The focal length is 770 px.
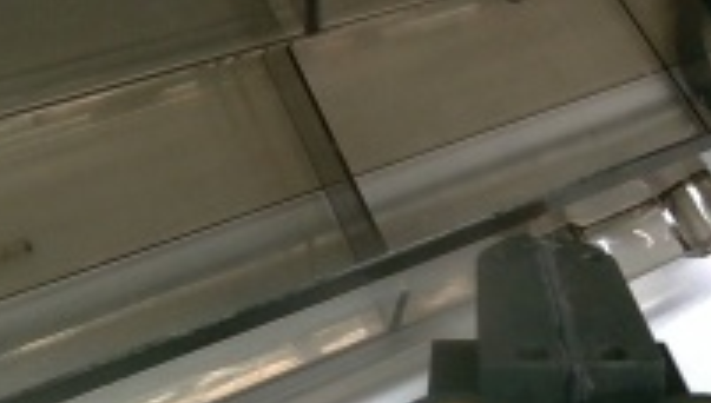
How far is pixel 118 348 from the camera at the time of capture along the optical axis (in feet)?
0.395

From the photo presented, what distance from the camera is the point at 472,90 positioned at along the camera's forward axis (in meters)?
0.143

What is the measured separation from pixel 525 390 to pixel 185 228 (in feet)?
0.255

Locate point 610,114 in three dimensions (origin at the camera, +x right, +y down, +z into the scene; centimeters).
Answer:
(4.9, -1.7, 14.4)

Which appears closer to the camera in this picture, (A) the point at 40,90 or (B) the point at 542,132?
(A) the point at 40,90

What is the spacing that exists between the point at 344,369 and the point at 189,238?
0.035 metres

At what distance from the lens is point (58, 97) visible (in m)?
0.095

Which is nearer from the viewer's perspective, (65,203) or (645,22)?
(65,203)

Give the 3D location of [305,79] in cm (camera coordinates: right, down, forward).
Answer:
(-0.8, -2.2, 14.1)

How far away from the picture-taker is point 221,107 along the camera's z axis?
0.138 m

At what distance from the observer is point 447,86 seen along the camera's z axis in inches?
5.64

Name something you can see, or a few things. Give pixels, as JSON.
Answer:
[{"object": "clear latch knob", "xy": [698, 210]}]

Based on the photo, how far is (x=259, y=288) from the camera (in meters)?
0.125

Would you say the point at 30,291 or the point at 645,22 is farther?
the point at 645,22

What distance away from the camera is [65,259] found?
0.125m

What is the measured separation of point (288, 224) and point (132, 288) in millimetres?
26

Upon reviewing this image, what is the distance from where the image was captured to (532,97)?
14.4 centimetres

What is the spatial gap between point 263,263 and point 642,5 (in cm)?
9.4
